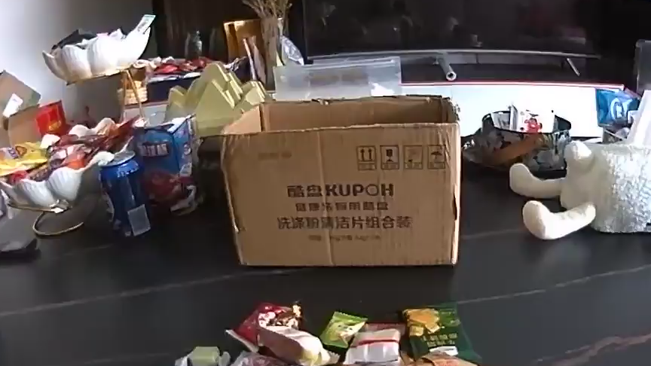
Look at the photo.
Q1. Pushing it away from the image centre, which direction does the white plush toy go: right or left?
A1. Right

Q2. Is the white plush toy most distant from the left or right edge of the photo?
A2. Left

